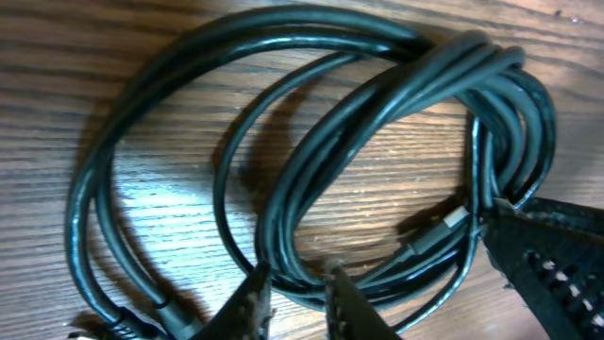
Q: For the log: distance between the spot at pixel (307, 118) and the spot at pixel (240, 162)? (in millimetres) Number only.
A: 24
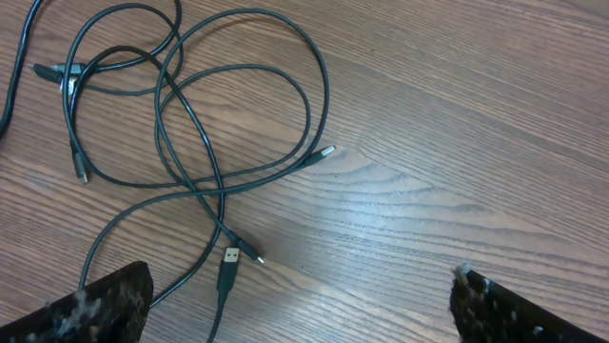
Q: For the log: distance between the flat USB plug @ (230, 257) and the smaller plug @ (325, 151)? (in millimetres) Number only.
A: 130
